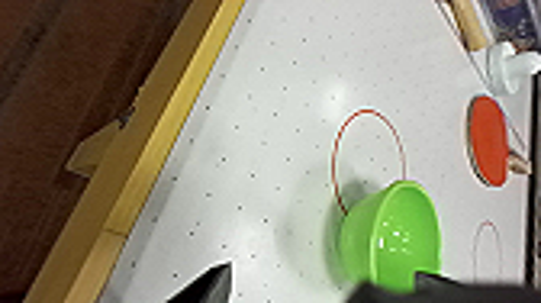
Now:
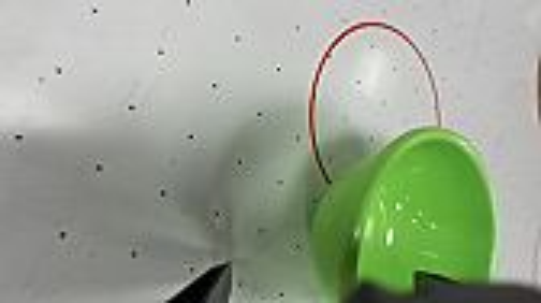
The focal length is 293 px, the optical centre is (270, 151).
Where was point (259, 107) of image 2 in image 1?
[308, 169]
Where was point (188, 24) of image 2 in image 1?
[275, 126]
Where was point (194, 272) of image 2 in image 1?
[280, 267]
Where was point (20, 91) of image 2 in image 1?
[208, 171]
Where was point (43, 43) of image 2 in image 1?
[217, 145]
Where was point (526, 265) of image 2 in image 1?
[467, 266]
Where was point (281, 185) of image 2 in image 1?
[320, 213]
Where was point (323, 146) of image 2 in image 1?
[340, 189]
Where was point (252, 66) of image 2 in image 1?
[304, 145]
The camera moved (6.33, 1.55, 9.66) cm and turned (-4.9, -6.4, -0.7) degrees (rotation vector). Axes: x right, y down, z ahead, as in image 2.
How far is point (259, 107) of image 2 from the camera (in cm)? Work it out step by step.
Match in image 1: (308, 169)
Lens distortion: small
Without the rotation = (308, 169) rotated by (4.9, 6.4, 0.7) degrees = (342, 145)
Shift in x = 342 - 259 = 83 px
Pixels from centre = 342 - 270 = 72 px
Depth = (focal length * move right - pixels from centre * move ahead) / shift = (293 * 6.33 - 72 * 9.66) / 83 = (1854.69 - 695.52) / 83 = 1159.17 / 83 = 14.0 cm
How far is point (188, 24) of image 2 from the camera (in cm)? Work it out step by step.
Match in image 1: (275, 126)
Lens distortion: small
Without the rotation = (275, 126) rotated by (4.9, 6.4, 0.7) degrees = (309, 100)
Shift in x = 309 - 188 = 121 px
Pixels from centre = 309 - 270 = 39 px
Depth = (focal length * move right - pixels from centre * move ahead) / shift = (293 * 6.33 - 39 * 9.66) / 121 = (1854.69 - 376.74) / 121 = 1477.95 / 121 = 12.2 cm
